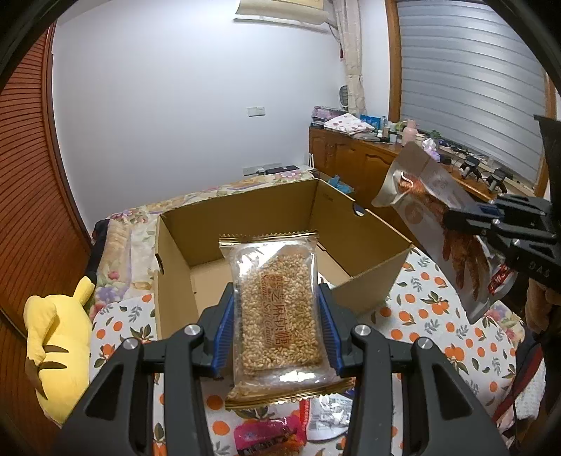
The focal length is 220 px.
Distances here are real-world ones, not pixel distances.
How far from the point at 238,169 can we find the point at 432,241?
2.076 metres

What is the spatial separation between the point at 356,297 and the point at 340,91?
96.18 inches

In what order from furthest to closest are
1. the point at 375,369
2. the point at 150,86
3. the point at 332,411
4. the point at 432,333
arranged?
the point at 150,86 > the point at 432,333 > the point at 332,411 > the point at 375,369

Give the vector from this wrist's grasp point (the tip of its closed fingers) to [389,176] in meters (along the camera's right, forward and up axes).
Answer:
(0.095, 0.034, 0.083)

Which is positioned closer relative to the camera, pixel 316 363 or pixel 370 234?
pixel 316 363

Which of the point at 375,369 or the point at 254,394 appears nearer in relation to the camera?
the point at 375,369

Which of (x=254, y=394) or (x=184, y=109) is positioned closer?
(x=254, y=394)

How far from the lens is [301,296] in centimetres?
11.1

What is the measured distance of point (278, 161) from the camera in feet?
7.226

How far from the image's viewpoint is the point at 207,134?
1720 millimetres

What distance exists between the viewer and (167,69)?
4.017 feet

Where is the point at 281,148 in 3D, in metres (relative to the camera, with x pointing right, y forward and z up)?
(0.025, 2.132, 0.878)

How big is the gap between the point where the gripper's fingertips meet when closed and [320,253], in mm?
295

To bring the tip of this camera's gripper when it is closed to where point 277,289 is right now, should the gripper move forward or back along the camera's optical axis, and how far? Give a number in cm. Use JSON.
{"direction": "back", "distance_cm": 2.0}

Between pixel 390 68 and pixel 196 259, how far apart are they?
6.834ft

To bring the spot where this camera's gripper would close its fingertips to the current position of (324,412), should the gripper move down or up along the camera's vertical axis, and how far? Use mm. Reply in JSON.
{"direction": "down", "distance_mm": 161}

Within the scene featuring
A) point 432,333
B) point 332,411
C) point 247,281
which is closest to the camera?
point 247,281

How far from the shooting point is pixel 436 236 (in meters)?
0.150

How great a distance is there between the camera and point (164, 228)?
307 mm

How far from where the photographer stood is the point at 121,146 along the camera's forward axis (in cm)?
138.7

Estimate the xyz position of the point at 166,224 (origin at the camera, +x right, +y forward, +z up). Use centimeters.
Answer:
(-18.6, 32.2, 1.3)

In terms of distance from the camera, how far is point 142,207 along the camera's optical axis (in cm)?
109.5

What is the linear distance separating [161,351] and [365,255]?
31.7 centimetres

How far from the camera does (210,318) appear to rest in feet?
0.287

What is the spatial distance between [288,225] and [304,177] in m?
1.082

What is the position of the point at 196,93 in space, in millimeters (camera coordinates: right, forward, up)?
(-710, 1470, 1192)

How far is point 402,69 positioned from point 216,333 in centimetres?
218.8
